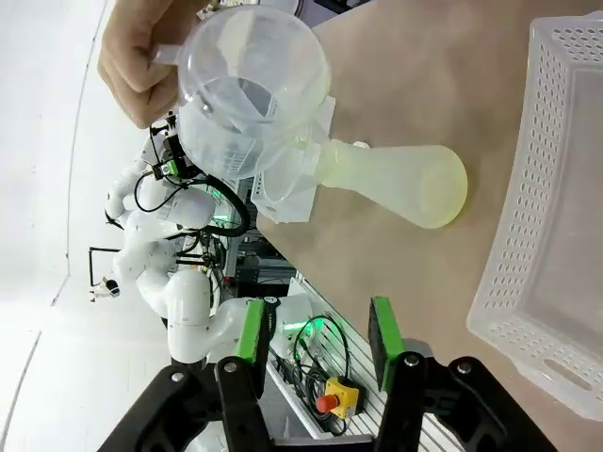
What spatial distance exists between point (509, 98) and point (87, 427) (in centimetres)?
342.6

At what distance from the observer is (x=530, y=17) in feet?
0.907

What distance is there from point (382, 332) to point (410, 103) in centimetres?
43.8

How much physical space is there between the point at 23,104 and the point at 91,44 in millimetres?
1306

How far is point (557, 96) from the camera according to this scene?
235mm

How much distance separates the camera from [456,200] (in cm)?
36.6

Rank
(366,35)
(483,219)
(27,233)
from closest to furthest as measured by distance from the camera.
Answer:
1. (483,219)
2. (366,35)
3. (27,233)

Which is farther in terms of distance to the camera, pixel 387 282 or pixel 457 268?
pixel 387 282

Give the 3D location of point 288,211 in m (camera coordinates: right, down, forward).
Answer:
(-0.030, -0.042, 0.694)

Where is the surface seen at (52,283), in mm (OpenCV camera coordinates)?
(-3658, 758, 3997)

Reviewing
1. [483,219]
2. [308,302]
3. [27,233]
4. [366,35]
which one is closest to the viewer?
[483,219]

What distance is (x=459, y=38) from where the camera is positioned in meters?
0.380

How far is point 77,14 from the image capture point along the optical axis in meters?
3.291

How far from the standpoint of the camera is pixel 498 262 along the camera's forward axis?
10.14 inches

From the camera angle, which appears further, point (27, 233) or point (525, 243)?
point (27, 233)

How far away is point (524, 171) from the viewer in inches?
9.37

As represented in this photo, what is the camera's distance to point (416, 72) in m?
0.456

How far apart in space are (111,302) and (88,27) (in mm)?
3872

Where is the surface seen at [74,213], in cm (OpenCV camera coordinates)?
(-331.0, -27.0, 418.6)

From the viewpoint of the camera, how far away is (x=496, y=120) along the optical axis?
0.336 metres

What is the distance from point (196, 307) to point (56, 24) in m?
5.041

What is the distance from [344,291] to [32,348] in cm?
388.9

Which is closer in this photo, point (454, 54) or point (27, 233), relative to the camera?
point (454, 54)
